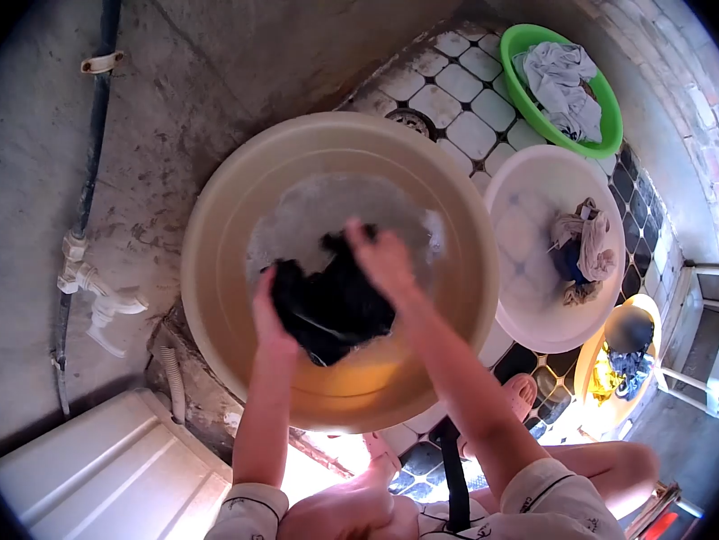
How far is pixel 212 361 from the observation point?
0.36 m

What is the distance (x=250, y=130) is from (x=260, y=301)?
255 mm

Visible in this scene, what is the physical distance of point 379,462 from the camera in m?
0.44

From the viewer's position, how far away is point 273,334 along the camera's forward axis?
318 mm

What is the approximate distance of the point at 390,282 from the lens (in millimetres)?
316

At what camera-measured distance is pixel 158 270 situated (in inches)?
15.22

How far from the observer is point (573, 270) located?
0.42 meters

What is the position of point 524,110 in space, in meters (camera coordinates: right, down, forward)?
(0.337, -0.326, 0.417)

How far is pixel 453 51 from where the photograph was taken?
47.4cm

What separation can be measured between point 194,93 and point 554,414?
3.022ft

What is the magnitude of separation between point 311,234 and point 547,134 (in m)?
0.51

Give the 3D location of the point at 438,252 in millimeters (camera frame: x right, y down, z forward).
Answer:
(129, -28, 435)

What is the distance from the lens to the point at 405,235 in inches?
17.99

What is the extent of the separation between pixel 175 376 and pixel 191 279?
0.30 meters

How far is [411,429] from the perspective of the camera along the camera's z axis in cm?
51.3

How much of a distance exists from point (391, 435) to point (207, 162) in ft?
2.03

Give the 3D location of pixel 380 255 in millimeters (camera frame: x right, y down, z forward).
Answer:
(25, -17, 326)
